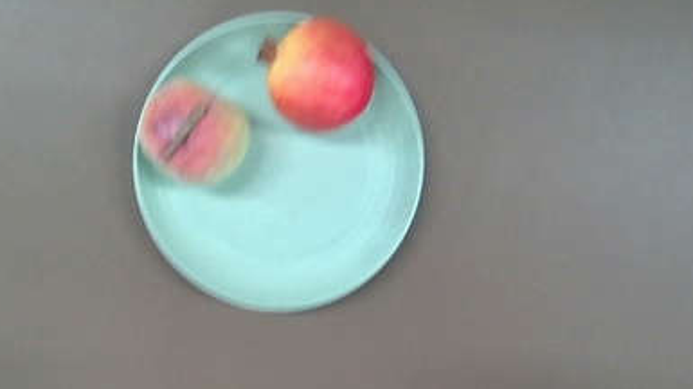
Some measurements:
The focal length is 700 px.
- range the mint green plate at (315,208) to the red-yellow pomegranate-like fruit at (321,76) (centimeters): 11.5
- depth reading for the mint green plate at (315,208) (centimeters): 57.0
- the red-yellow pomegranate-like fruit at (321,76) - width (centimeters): 7.7
